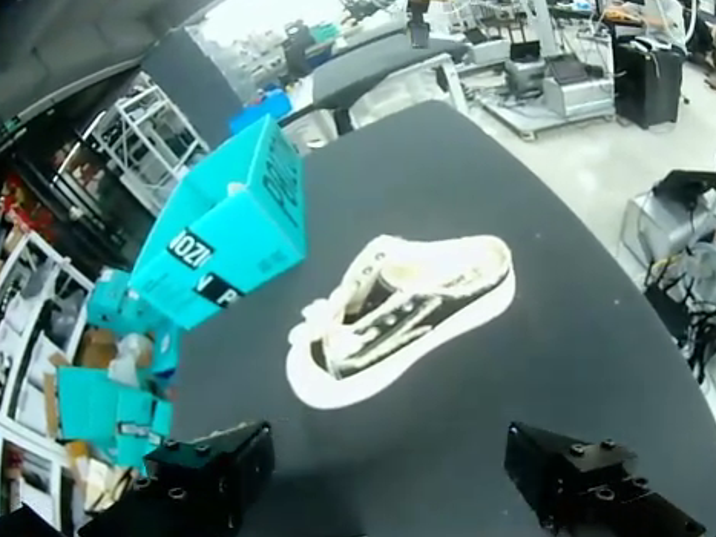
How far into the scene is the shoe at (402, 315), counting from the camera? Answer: About 0.261 meters.
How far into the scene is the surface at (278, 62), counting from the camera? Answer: About 4.505 meters.
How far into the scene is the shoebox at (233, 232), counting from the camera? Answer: About 0.446 meters.
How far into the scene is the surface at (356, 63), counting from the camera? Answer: About 1.507 meters.
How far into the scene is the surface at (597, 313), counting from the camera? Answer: About 0.255 meters.
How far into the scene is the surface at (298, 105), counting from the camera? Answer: About 1.384 meters.
